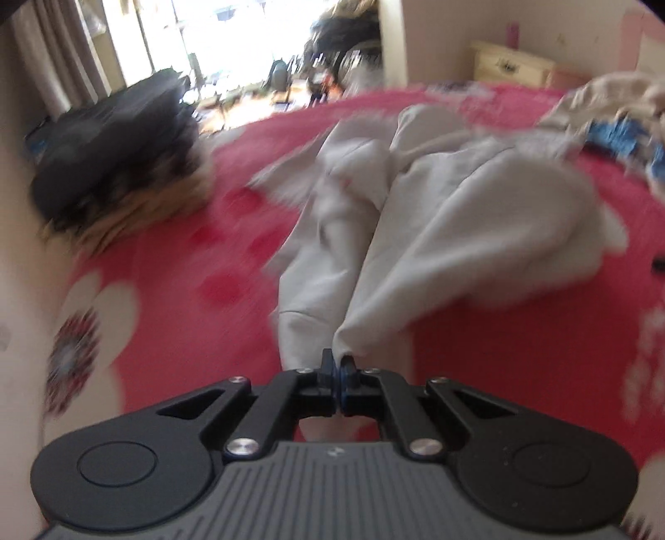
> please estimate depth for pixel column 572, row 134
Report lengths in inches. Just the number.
17.0
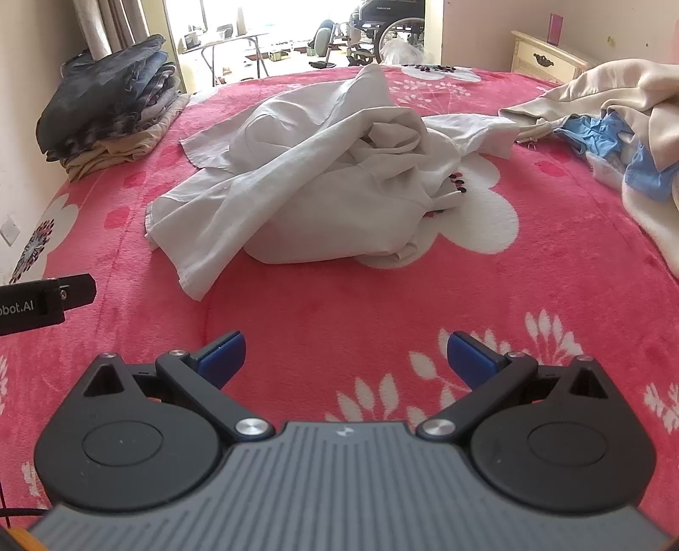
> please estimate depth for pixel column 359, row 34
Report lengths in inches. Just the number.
68.2
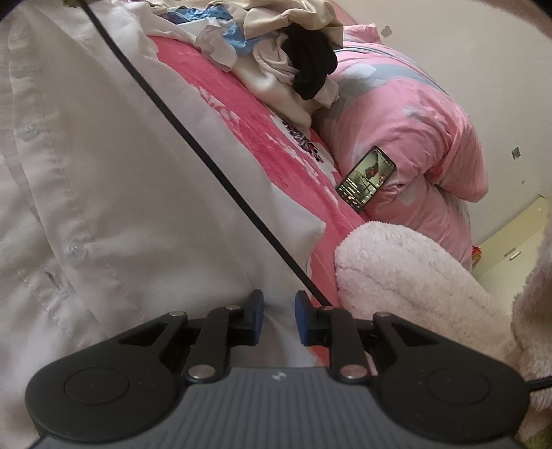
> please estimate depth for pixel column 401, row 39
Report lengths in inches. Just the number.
43.1
